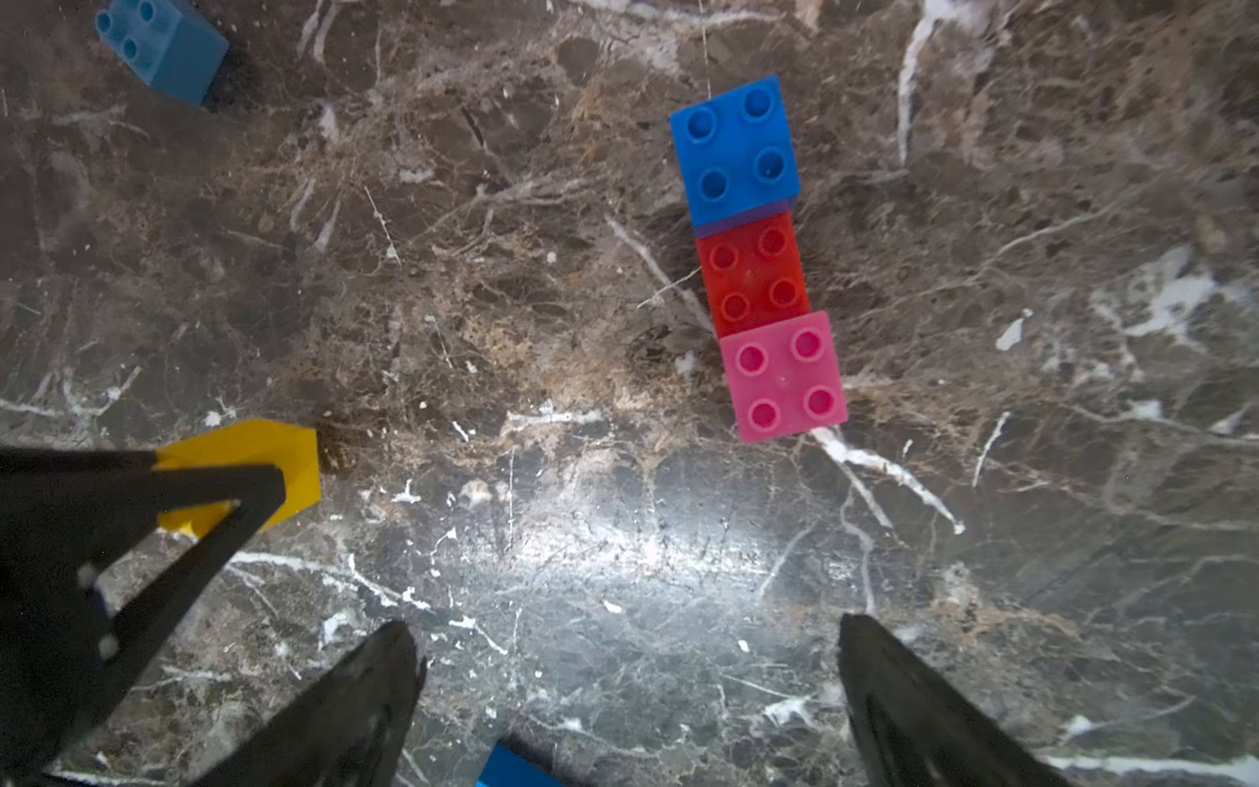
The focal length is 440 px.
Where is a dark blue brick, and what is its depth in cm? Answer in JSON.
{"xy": [732, 135], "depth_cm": 13.1}
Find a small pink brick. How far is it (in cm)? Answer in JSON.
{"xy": [780, 359], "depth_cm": 13.4}
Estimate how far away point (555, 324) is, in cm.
18.5
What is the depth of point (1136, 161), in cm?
14.3
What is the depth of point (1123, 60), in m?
0.140
